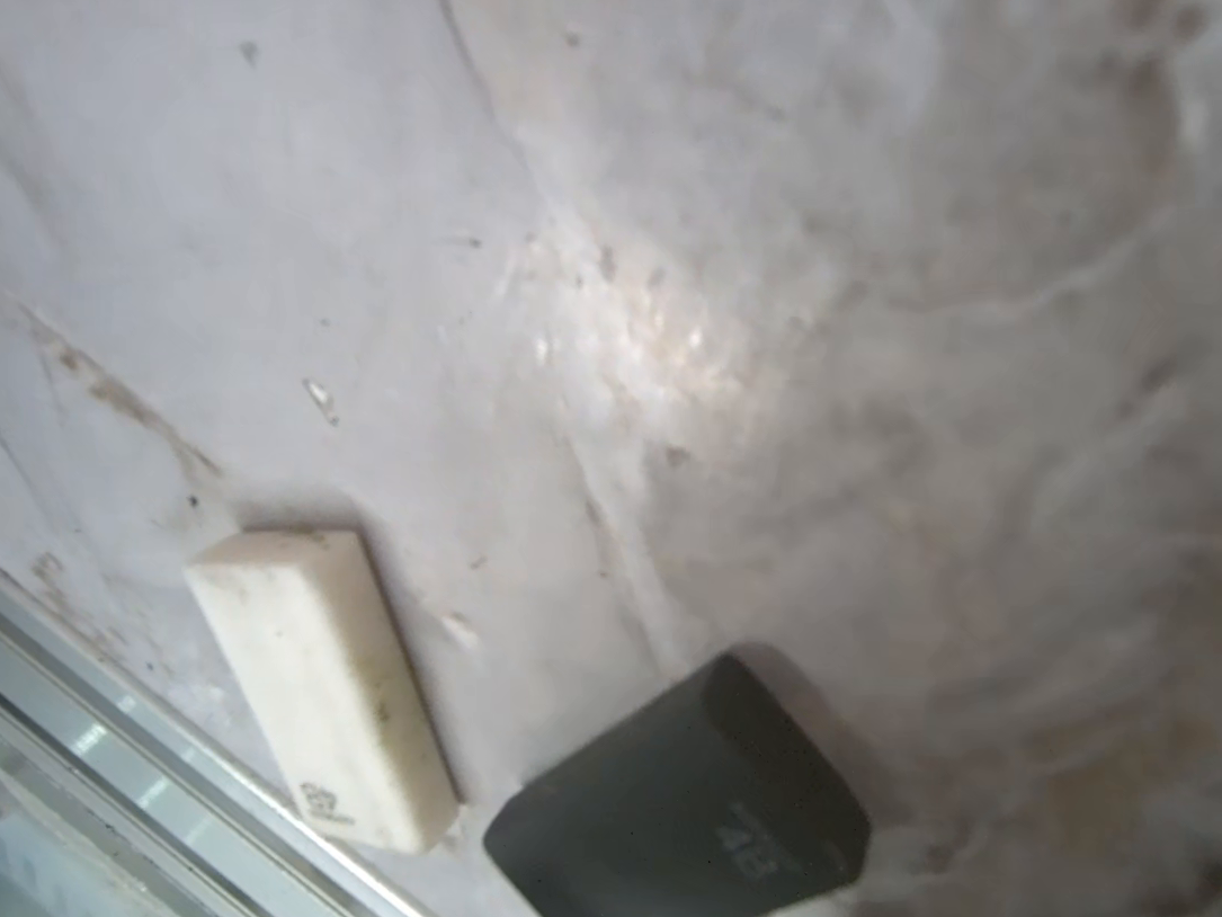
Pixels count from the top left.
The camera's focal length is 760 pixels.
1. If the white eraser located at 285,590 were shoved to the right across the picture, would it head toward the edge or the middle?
the middle
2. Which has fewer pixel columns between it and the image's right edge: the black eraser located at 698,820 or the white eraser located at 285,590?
the black eraser
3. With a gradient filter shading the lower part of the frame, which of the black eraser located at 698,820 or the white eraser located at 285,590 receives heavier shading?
the black eraser
